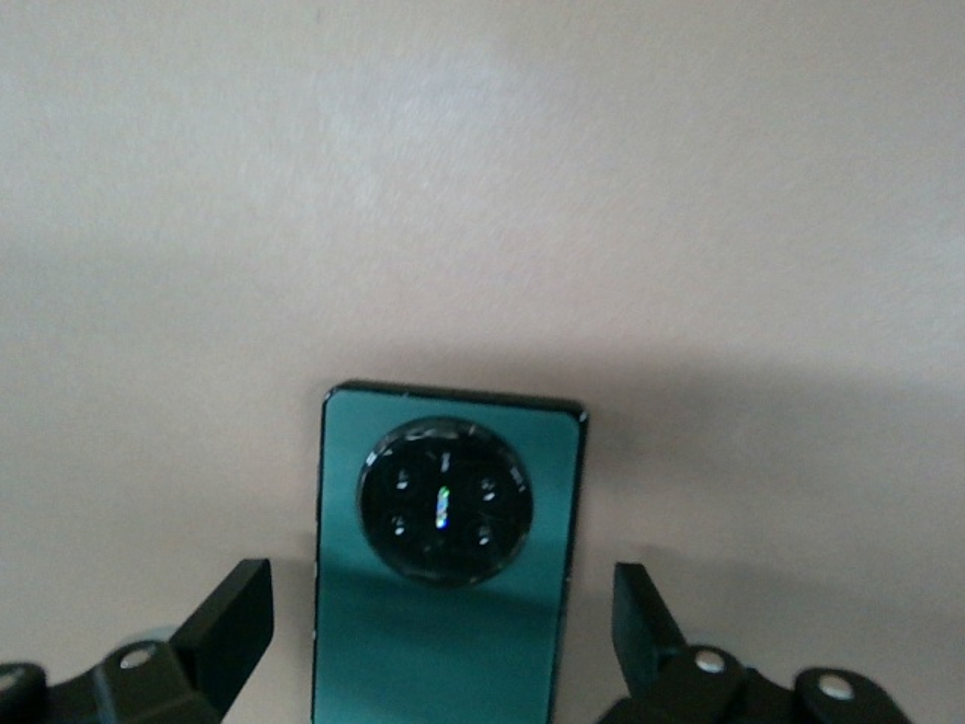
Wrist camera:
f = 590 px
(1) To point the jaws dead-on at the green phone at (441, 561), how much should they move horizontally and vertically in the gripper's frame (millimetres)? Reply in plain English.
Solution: 1 millimetre left and 10 millimetres up in the end effector's frame.
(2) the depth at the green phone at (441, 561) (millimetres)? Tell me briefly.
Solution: About 152 millimetres from the camera.
